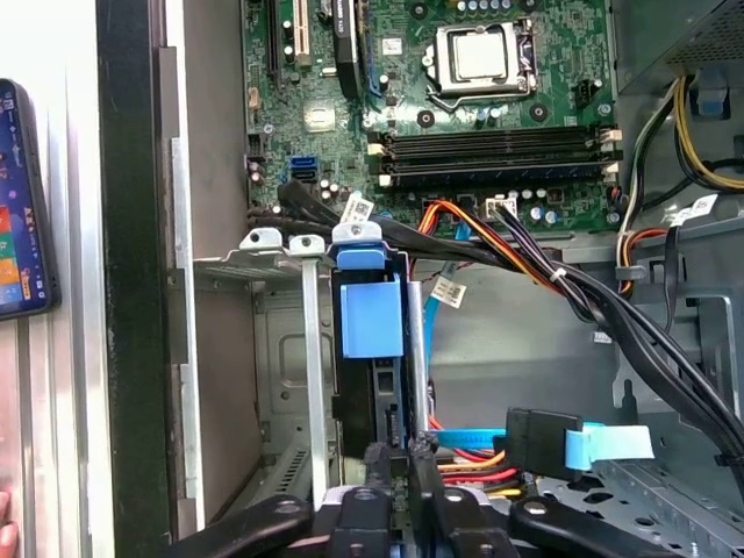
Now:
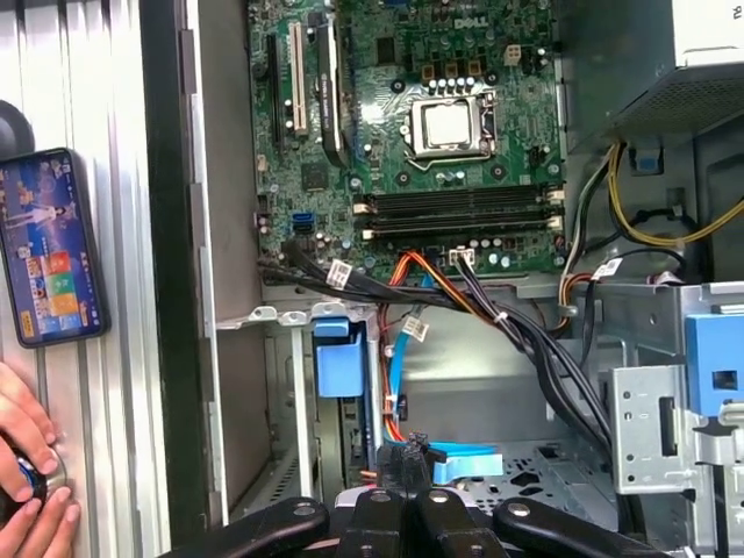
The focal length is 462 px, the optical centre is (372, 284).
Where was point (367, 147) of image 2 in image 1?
[384, 78]
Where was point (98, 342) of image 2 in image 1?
[44, 321]
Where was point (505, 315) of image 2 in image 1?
[563, 272]
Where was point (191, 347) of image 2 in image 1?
[154, 278]
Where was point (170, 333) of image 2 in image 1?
[123, 258]
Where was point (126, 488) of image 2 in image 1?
[74, 506]
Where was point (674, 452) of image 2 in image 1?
out of view
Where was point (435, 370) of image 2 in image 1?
[463, 352]
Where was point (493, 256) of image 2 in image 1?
[536, 210]
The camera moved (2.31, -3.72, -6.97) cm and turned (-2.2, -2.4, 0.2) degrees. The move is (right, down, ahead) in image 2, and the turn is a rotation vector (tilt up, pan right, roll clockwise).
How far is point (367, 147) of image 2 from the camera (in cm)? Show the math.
In image 1: (384, 78)
Lens distortion: small
With the camera's turn undone = (384, 78) rotated by (2.2, 2.4, -0.2) degrees = (403, 56)
Shift in y = 56 - 147 = -91 px
Pixels from centre = 56 - 284 = -228 px
Depth = (focal length * move down - pixels from centre * move ahead) / shift = (462 * (-3.72) - (-228) * (-6.97)) / (-91) = (-1718.64 - 1589.16) / (-91) = -3307.8 / (-91) = 36.3 cm
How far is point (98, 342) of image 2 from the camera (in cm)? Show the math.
In image 1: (44, 321)
Lens distortion: small
With the camera's turn undone = (44, 321) rotated by (2.2, 2.4, -0.2) degrees = (73, 303)
Shift in y = 303 - 342 = -39 px
Pixels from centre = 303 - 284 = 19 px
Depth = (focal length * move down - pixels from centre * move ahead) / shift = (462 * (-3.72) - 19 * (-6.97)) / (-39) = (-1718.64 - (-132.43)) / (-39) = -1586.21 / (-39) = 40.7 cm
